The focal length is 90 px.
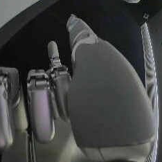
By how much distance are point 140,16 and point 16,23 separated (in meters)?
2.824

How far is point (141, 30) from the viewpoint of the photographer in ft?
6.787

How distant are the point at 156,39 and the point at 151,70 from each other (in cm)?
74.2

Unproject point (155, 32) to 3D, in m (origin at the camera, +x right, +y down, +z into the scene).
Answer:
(1.817, -0.845, 1.697)

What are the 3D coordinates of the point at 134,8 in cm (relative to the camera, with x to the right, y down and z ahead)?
(146.6, -148.6, 192.4)

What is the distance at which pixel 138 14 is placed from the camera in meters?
1.963

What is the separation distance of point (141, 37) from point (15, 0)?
101.22 inches

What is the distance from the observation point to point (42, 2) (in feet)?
0.988

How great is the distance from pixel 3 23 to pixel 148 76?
189.9 cm

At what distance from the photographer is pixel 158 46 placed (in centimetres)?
151.8

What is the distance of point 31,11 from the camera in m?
0.280

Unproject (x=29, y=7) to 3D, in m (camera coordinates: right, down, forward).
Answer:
(-0.180, -0.197, 0.247)

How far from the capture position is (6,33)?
0.220m

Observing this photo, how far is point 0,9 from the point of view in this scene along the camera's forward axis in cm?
13.3

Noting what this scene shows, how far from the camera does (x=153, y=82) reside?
51.96 inches

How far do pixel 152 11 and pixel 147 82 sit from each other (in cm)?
182.0

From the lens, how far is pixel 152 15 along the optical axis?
1898 mm
